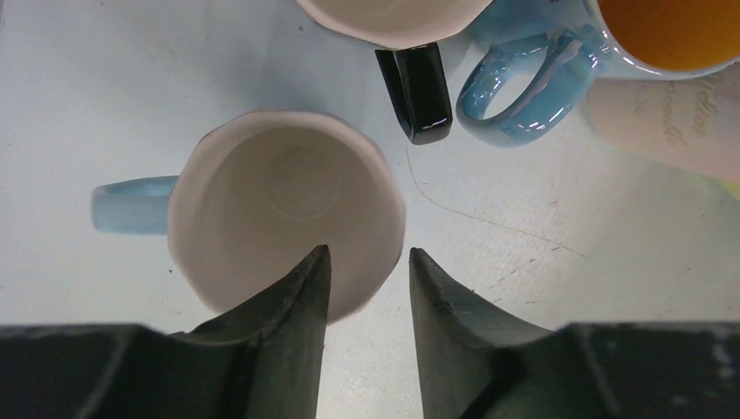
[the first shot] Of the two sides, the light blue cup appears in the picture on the right.
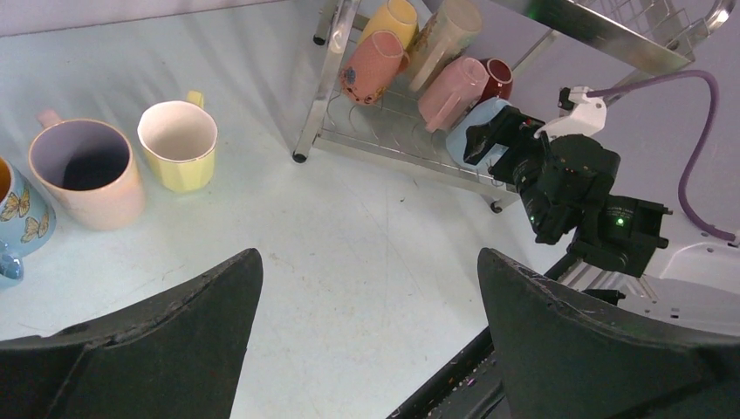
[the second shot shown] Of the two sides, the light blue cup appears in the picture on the left.
